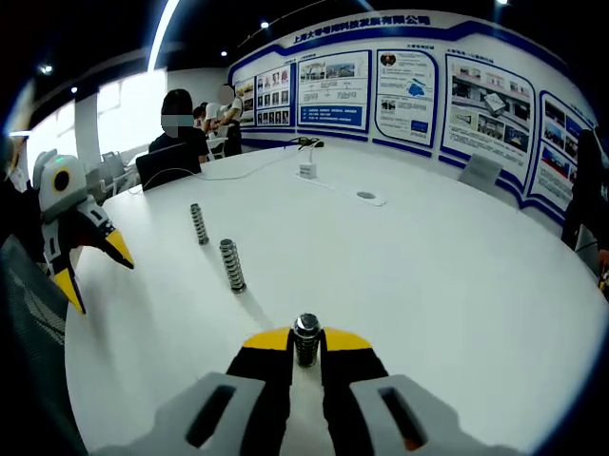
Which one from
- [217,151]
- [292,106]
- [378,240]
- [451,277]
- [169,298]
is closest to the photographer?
[169,298]

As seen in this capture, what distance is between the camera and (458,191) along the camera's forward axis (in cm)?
53.0

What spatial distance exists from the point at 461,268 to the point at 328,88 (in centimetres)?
261.1

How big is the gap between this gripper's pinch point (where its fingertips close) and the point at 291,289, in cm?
7.3

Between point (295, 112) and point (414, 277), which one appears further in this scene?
point (295, 112)

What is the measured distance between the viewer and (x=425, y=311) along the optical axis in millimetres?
166

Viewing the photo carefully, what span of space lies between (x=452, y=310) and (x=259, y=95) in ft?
13.05

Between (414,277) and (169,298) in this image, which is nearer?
(169,298)

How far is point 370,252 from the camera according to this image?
0.25 meters

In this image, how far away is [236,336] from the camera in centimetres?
14.6

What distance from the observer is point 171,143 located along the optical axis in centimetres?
82.4

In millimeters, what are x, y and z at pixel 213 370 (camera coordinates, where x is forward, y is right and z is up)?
(116, -72, -104)

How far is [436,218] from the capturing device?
1.117 feet

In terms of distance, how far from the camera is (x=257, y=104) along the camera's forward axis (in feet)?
10.15

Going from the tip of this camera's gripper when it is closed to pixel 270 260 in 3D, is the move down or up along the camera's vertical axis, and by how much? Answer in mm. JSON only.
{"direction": "up", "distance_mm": 32}

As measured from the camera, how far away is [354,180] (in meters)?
0.51

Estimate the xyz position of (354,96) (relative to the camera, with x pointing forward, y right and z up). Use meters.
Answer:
(1.856, 0.535, 1.591)

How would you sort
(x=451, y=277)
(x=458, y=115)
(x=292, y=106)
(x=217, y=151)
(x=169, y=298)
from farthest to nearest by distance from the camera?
(x=292, y=106), (x=217, y=151), (x=458, y=115), (x=451, y=277), (x=169, y=298)

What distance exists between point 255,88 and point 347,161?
11.526ft

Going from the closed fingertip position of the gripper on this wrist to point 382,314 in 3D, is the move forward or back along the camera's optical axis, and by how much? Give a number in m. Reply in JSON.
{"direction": "forward", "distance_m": 0.042}

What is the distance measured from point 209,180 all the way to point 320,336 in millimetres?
540

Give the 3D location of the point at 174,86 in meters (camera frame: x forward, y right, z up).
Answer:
(2.730, -2.909, 3.246)

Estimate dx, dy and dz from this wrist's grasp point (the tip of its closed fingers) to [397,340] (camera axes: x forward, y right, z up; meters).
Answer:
(0.017, 0.073, -0.029)

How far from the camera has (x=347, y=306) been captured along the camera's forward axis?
0.583 feet

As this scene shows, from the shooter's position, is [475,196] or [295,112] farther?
[295,112]

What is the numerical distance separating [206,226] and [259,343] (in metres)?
0.26

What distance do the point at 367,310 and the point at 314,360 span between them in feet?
0.24
